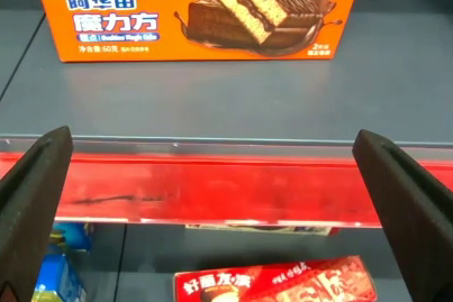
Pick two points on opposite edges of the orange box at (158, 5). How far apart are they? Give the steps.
True size ≈ 17.3 cm
Endpoints: (45, 5), (351, 5)
Size in the image = 351 − 45 = 306 px
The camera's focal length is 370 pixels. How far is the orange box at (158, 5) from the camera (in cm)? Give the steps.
Distance = focal length × true size / size in the image = 370 × 17.3 / 306 = 20.9 cm
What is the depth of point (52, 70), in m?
0.228
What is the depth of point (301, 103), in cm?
21.0
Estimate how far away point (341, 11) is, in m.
0.211
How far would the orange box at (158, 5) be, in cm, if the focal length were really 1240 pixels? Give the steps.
Distance = focal length × true size / size in the image = 1240 × 17.3 / 306 = 70.1 cm
